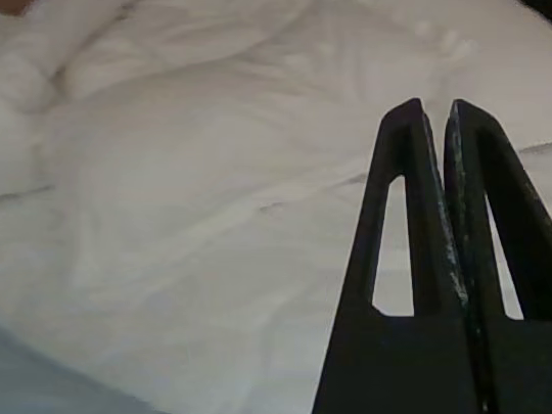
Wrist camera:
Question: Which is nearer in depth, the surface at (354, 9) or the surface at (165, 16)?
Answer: the surface at (354, 9)

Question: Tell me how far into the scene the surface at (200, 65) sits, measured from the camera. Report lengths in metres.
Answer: around 1.261m

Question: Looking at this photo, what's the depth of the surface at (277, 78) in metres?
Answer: around 1.183m

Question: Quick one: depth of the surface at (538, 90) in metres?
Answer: around 1.132m

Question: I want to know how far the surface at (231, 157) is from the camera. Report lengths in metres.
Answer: around 1.124m

